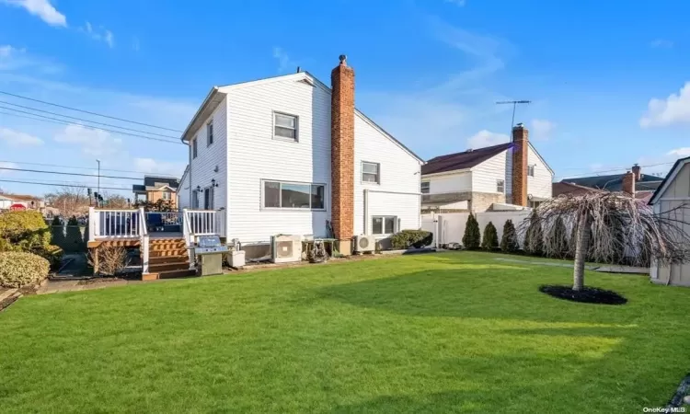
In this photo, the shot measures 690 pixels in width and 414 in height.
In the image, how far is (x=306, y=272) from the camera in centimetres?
995

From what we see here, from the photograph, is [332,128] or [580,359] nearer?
[580,359]

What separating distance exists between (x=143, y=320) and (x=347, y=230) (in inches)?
367

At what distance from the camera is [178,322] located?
17.5 feet

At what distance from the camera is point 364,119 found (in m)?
15.0

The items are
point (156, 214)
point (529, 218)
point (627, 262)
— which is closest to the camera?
point (529, 218)

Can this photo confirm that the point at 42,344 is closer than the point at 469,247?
Yes

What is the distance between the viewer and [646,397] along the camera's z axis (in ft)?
10.3

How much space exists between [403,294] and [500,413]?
432 centimetres

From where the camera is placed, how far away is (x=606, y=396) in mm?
3133

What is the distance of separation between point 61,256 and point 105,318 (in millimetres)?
10082

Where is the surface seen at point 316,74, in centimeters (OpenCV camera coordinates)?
(-117, -552, 1387)

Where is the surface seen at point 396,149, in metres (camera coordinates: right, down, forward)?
(2.56, -2.83, 16.33)

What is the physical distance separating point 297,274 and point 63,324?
537cm

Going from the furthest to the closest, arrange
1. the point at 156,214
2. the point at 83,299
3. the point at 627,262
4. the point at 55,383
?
the point at 156,214
the point at 627,262
the point at 83,299
the point at 55,383

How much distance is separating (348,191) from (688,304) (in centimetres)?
1035

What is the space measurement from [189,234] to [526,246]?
33.7 ft

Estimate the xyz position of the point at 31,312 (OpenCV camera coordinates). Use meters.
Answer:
(-5.56, 1.87, 5.89)

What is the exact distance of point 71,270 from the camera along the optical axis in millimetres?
11281

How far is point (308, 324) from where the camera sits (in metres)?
5.20

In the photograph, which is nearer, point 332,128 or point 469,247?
point 332,128

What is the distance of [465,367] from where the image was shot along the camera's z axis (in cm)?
371

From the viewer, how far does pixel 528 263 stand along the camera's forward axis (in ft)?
40.9
